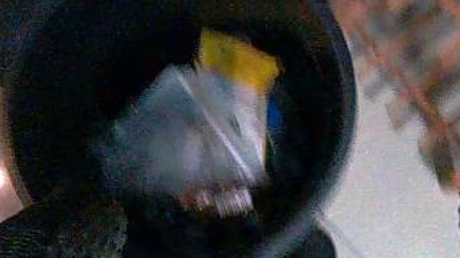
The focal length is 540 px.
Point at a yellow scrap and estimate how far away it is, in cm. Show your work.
Location: (241, 62)
Endpoints: (199, 43), (275, 77)
Span in pixels = √((275 - 199)² + (77 - 43)²) = 83 px
Real span ≈ 7.1 cm
Depth = focal length × real span / span in pixels = 540 × 7.1 / 83 = 46.2 cm
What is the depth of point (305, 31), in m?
0.393
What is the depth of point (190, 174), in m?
0.469
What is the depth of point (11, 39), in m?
0.421
